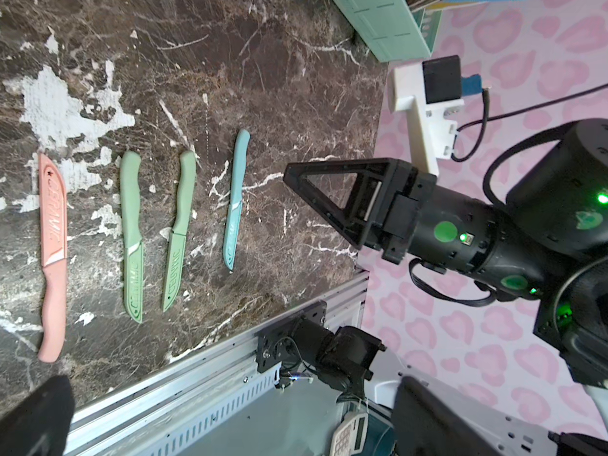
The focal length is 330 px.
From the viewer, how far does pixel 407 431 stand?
0.100 metres

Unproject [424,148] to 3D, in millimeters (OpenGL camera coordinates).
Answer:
(85, 56, -265)

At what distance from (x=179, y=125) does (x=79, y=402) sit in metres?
0.280

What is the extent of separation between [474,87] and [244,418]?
52.4 cm

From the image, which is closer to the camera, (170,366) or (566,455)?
(170,366)

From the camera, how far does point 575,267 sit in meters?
0.246

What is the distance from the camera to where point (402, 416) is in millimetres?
102

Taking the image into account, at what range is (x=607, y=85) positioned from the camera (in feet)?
2.067

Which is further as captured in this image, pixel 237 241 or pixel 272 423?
pixel 272 423

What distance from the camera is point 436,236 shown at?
10.59 inches

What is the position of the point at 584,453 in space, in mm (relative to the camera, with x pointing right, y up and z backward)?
(278, -215, -425)

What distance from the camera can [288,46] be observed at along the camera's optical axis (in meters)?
0.434

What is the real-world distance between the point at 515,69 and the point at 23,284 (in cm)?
84.0

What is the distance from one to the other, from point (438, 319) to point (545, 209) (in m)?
0.629

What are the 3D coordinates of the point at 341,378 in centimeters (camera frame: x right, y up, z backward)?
(4.7, -20.6, -51.9)

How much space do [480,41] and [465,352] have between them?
593mm

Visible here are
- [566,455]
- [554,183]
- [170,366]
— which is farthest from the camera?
[566,455]

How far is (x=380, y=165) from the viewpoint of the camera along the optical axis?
250 mm

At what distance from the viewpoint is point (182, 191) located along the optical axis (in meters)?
0.332

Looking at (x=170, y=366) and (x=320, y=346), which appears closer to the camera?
(x=170, y=366)

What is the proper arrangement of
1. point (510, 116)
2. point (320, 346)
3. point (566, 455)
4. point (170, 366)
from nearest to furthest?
1. point (170, 366)
2. point (566, 455)
3. point (320, 346)
4. point (510, 116)

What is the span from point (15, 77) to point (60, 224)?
0.110 metres

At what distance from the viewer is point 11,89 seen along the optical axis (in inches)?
7.57
